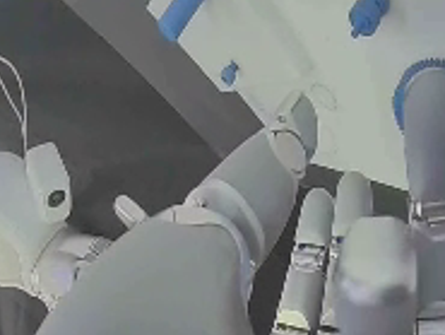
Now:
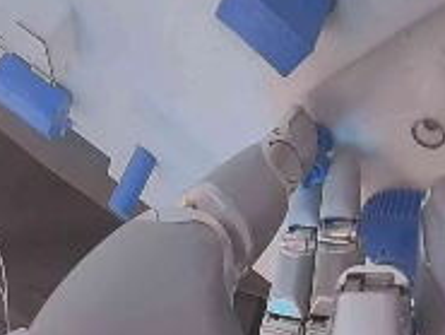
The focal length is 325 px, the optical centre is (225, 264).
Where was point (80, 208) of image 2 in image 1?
[96, 56]
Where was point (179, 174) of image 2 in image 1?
[230, 10]
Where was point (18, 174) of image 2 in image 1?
[35, 15]
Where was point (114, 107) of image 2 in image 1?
out of view
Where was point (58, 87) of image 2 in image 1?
out of view
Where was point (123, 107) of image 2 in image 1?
out of view
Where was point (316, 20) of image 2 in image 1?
out of view
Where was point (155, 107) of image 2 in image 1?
out of view
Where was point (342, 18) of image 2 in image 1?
out of view
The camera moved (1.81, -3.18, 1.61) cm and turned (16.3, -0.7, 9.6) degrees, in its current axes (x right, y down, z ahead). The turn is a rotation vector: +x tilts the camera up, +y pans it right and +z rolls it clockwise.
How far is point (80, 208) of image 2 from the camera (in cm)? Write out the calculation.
In image 1: (96, 56)
Lens distortion: too large to triangulate
Estimated depth: about 102.9 cm
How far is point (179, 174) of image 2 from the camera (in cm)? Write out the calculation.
In image 1: (230, 10)
Lens distortion: too large to triangulate
Estimated depth: about 22.4 cm
